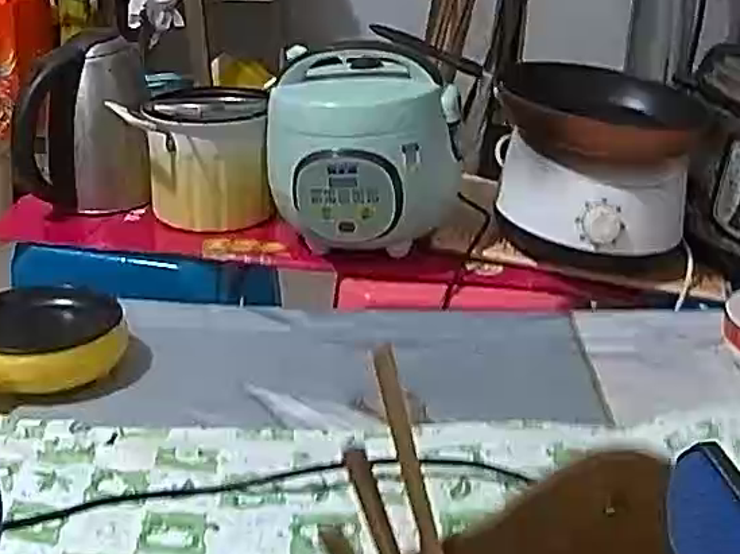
[request] Which is it in the photo: is the yellow frying pan @ column 22, row 341 up or down from the kettle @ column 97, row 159?
[reply] down
[request] Please say which way the kettle must be moved horizontally for it to be centred in this photo.
[reply] right
[request] If the robot picked up the yellow frying pan @ column 22, row 341 and set it down at the kettle, would the object move farther from the camera or closer to the camera?
[reply] farther
[request] Does the yellow frying pan @ column 22, row 341 have to shift right or left so it's in the horizontal middle of the photo?
[reply] right
